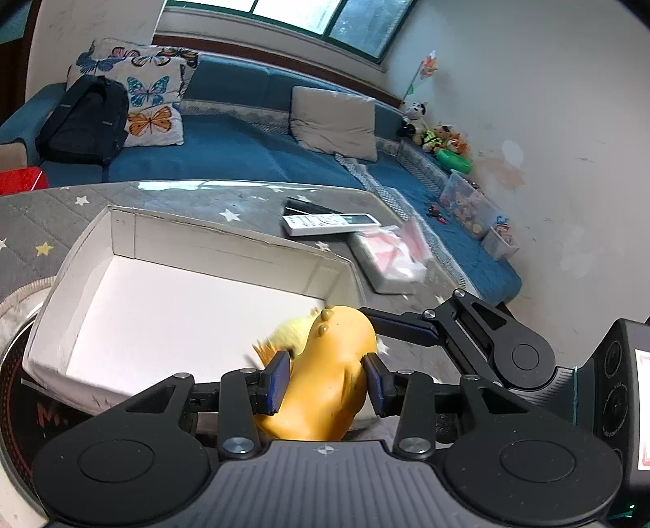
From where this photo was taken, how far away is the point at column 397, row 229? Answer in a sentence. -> The depth is 0.48 meters.
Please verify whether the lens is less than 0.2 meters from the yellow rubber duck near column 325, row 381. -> yep
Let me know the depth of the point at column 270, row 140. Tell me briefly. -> Roughly 1.44 meters from the viewpoint.
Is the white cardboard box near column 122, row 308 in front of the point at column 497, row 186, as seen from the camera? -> yep
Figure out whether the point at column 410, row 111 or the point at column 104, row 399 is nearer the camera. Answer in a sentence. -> The point at column 104, row 399 sits closer.
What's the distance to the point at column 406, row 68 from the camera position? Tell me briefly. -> 2.05 meters or so.
